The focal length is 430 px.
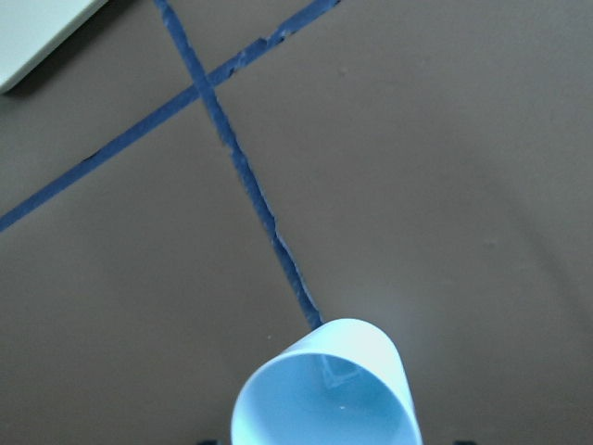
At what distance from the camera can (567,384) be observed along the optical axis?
0.717 feet

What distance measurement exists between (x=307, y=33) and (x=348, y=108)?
5.2cm

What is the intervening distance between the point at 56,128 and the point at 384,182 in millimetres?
233

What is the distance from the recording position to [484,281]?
22.9 cm

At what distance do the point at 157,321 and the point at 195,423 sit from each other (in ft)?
0.231

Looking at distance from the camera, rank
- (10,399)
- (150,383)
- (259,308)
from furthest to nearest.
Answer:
(10,399)
(150,383)
(259,308)

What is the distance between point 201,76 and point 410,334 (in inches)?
7.93

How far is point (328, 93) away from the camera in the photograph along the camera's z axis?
0.820ft

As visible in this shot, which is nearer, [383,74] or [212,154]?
[383,74]

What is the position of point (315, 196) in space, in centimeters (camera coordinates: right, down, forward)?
(1.1, -1.5, 25.3)

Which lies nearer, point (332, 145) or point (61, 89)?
point (332, 145)

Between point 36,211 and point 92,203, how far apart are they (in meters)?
0.050

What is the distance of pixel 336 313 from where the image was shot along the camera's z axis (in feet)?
0.825

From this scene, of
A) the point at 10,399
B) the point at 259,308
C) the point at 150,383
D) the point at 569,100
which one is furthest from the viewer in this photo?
the point at 10,399

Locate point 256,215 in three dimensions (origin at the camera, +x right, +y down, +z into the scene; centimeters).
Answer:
(-2.6, -0.3, 26.4)

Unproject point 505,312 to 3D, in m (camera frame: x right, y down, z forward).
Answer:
(0.110, 0.048, 0.226)

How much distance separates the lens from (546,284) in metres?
0.221

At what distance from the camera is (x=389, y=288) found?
24.3 cm

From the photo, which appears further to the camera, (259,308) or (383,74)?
(259,308)

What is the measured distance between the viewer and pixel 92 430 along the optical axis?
0.990ft

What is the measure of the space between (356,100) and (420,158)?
0.049 meters

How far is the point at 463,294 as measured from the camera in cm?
23.2

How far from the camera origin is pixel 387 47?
0.240 metres
